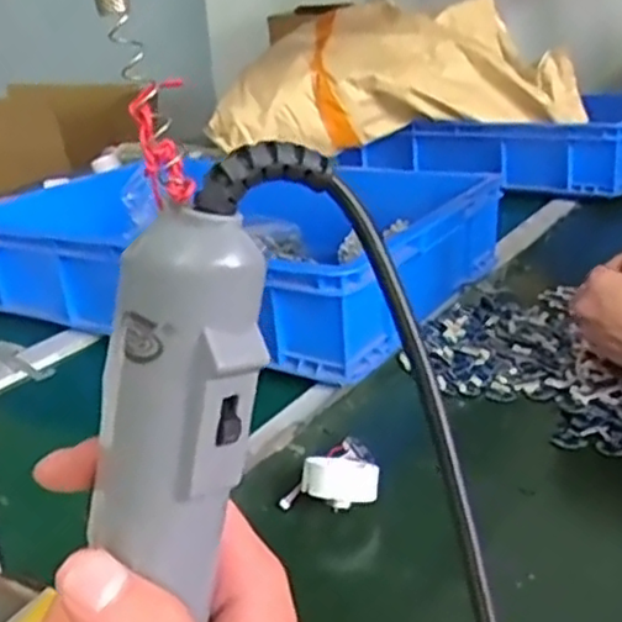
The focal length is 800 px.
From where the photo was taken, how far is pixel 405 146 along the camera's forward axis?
143.9cm

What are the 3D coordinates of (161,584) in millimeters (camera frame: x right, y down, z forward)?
(-38, 70, 205)

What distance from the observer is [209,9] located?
2.762 metres

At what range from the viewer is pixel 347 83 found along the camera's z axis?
4.490 feet

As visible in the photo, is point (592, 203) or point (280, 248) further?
point (592, 203)

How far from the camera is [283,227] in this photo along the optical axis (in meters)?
1.032

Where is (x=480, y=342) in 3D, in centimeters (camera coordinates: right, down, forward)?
(17.4, 3.2, 81.8)

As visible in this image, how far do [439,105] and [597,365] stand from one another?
0.742 metres

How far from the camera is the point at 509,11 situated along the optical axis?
232.0 centimetres

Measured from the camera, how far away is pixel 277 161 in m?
0.188

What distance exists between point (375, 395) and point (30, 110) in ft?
6.551

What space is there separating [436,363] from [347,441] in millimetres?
169

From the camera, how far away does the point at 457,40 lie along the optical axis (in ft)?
4.633

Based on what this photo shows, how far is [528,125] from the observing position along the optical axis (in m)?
1.304

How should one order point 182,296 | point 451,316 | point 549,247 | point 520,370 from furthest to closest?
point 549,247 → point 451,316 → point 520,370 → point 182,296

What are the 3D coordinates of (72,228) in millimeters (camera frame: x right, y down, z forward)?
(-293, -101, 984)

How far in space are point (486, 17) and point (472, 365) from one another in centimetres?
89.3

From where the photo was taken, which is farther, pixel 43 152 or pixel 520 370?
pixel 43 152

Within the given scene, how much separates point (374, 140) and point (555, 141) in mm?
319

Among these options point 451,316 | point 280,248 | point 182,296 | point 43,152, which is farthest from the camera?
point 43,152

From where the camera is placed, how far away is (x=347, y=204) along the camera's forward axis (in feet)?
0.645

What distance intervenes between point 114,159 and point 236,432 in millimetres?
1618

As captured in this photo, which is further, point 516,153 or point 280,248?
point 516,153
